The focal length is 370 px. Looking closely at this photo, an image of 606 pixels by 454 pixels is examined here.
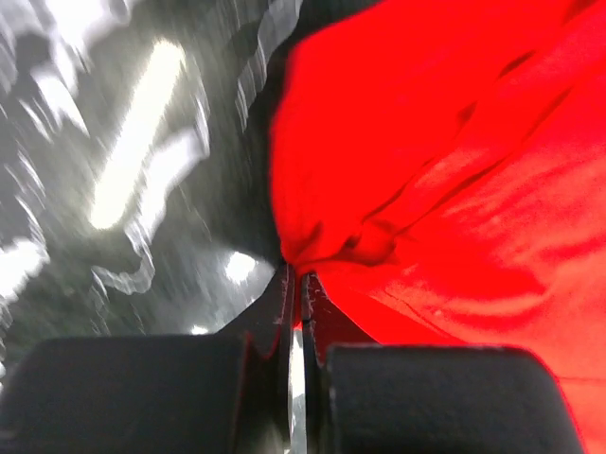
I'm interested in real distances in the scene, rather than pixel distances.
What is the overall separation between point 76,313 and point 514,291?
194 mm

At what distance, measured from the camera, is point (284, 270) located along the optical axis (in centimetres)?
14.2

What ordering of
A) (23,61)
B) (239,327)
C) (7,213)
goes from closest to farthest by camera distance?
(239,327), (23,61), (7,213)

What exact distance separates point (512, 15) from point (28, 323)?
21.5 centimetres

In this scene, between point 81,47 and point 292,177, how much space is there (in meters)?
0.07

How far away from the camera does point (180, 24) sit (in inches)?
4.20

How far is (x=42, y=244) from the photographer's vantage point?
13.4 cm

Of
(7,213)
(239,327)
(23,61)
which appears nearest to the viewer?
(239,327)

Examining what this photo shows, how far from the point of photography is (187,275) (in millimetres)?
149

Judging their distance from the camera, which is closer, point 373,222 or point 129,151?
point 129,151

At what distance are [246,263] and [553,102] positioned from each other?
0.431 feet

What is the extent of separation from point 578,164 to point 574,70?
0.04 metres

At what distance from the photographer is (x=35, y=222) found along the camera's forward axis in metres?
0.13

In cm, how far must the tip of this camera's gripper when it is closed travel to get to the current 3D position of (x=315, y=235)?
1.8

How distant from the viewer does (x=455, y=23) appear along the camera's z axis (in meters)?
0.12

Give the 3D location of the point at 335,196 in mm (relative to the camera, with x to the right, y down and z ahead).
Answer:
(12, -13, 140)

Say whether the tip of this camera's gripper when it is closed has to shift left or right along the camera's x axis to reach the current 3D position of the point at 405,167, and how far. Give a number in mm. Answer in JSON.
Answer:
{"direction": "right", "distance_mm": 40}

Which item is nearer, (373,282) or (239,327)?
(239,327)

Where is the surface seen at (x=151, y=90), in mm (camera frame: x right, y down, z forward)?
(-48, -44, 114)

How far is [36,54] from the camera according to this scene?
0.346 feet

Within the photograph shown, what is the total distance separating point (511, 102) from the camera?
133 millimetres

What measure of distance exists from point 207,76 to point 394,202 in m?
0.08

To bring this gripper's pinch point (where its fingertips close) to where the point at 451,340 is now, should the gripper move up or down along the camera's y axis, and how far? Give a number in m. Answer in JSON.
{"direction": "down", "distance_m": 0.033}

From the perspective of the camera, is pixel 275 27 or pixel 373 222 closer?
pixel 275 27

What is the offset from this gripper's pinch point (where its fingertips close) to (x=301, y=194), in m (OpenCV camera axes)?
(0.001, -0.033, -0.010)

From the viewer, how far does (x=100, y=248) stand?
138 mm

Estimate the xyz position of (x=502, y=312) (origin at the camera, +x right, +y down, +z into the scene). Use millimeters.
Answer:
(95, 39, 176)
